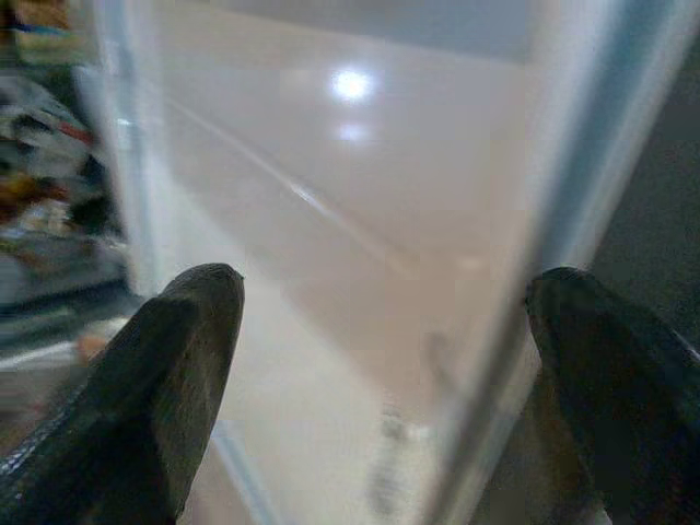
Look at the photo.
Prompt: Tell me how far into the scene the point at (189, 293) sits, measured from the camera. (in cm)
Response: approx. 7.7 cm

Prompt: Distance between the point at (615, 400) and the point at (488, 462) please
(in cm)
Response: approx. 10.9 cm

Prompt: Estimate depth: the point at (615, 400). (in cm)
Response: approx. 7.1 cm

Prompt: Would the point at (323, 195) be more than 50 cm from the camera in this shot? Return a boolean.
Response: false

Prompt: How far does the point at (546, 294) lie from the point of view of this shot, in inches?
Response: approx. 3.7 in

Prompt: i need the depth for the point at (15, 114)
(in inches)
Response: approx. 24.8 in

